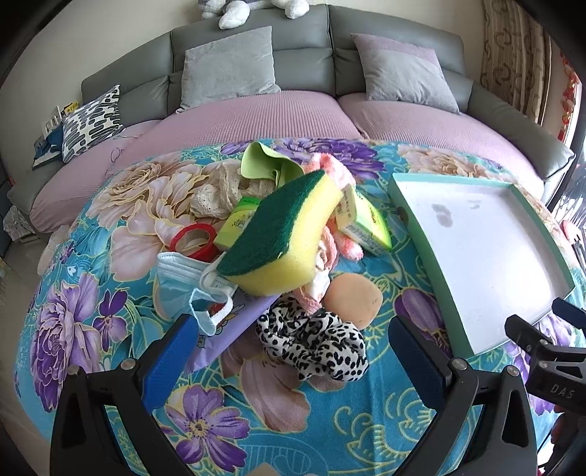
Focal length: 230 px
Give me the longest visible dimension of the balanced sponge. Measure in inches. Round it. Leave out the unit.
4
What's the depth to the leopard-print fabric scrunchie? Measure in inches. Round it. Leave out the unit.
6
